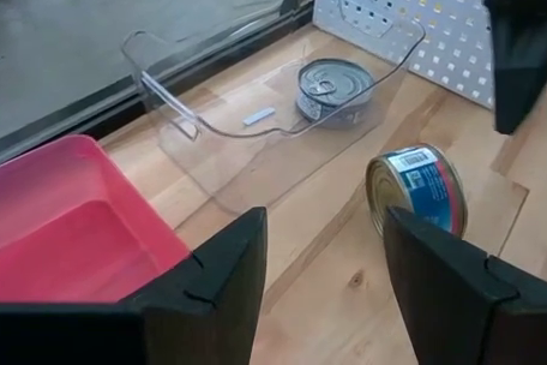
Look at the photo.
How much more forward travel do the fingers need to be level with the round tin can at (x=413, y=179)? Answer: 6.2 inches or so.
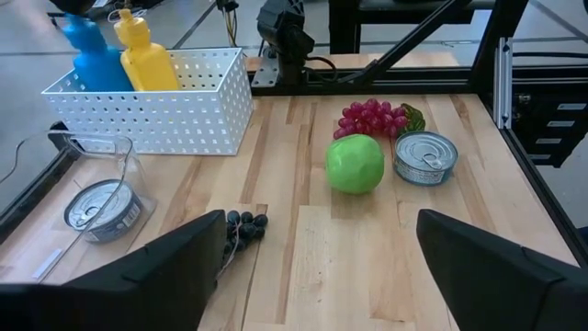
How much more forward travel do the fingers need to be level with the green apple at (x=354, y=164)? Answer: 10.1 inches or so.
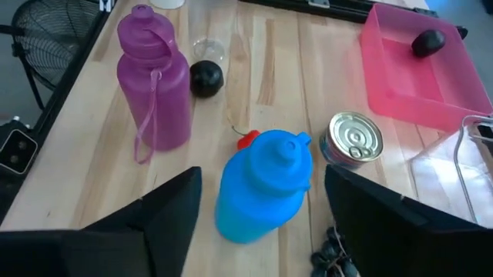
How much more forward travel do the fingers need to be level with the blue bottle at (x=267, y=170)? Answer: 2.1 inches or so.
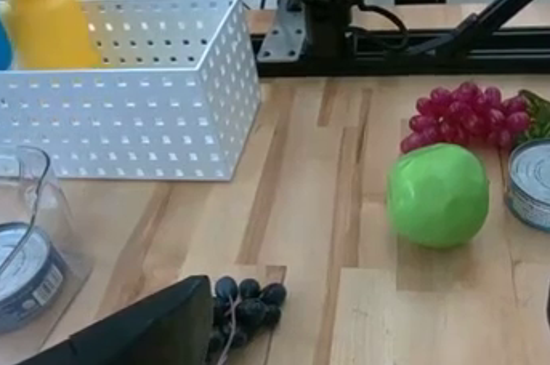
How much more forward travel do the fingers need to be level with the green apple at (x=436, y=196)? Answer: 10.1 inches or so.
